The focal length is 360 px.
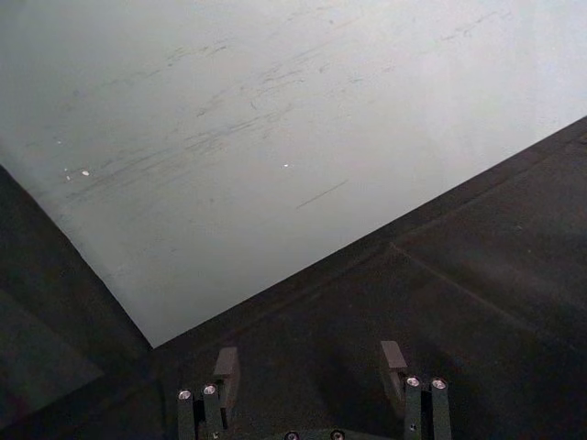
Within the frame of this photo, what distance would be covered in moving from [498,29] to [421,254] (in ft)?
2.232

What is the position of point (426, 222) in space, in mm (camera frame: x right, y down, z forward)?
(157, 9, 433)

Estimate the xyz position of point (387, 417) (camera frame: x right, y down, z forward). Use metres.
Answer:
(0.067, 0.146, 0.258)

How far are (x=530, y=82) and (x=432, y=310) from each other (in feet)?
2.666

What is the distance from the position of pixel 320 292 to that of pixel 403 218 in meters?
0.149

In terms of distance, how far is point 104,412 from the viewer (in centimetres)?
36.4

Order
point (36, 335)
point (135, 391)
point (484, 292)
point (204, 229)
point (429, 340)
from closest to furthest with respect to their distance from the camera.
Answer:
1. point (429, 340)
2. point (484, 292)
3. point (135, 391)
4. point (36, 335)
5. point (204, 229)

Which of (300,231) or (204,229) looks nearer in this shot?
(204,229)

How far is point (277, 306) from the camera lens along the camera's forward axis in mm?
399

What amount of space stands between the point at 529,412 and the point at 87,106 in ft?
2.212

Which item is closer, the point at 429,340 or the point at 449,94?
the point at 429,340

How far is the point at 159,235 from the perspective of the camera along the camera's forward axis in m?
0.682

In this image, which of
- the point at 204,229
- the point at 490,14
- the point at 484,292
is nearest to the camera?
the point at 484,292

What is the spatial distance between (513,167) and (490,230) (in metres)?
0.138

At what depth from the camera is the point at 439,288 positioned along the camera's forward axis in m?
0.344

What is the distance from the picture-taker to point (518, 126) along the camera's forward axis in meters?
0.899

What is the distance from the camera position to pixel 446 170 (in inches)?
33.88

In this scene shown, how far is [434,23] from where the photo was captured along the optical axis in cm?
73.3

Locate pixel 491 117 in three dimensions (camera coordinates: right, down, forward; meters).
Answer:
(0.471, -0.233, 0.860)

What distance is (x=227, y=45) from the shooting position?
619mm

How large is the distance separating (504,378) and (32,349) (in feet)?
2.065

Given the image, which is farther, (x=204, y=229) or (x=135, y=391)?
(x=204, y=229)

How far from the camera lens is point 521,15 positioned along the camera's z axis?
0.799 metres
